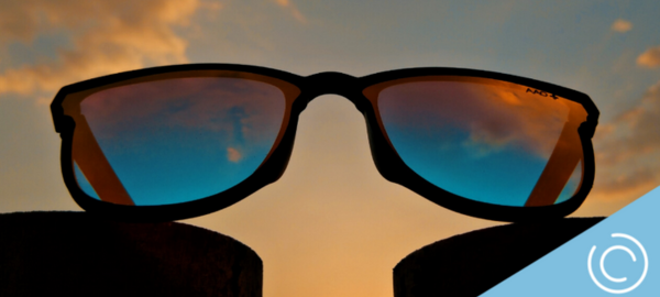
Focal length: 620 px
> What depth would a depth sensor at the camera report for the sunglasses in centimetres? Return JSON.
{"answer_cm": 16.8}
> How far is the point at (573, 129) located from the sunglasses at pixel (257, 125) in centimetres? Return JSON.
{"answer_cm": 8.5}
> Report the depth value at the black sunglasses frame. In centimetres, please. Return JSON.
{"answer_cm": 16.5}
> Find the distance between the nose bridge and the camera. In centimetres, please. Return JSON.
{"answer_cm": 17.4}
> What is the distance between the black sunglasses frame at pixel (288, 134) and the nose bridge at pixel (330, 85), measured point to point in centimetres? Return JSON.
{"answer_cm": 2.0}
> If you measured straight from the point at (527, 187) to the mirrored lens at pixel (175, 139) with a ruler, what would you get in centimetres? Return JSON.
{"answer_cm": 9.4}
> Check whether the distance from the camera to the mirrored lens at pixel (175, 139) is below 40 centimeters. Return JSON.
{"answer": true}
